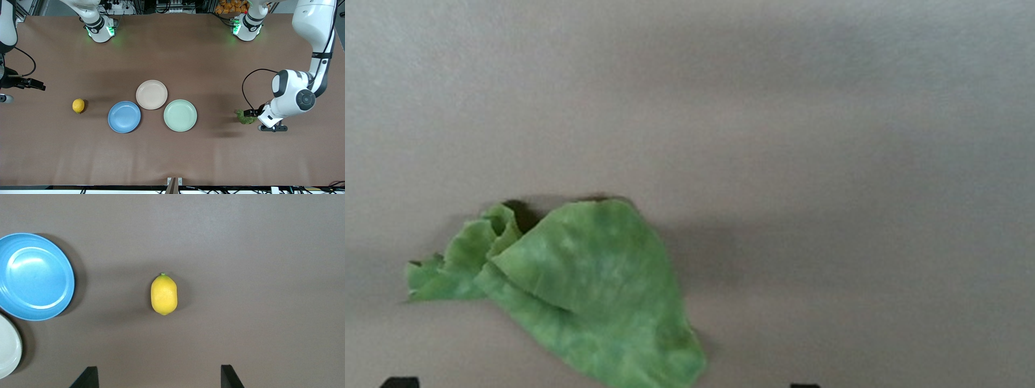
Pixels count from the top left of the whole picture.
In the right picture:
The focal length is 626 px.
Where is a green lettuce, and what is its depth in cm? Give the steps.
Location: (580, 297)
Edges: (543, 345), (606, 199)
Size in the image = sqrt((606 - 543)^2 + (345 - 199)^2) = 159 px
True size: about 6.6 cm
Depth = focal length * true size / size in the image = 626 * 6.6 / 159 = 26.0 cm
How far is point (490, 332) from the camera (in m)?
0.29
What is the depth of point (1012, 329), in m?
0.30
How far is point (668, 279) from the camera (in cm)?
27.5
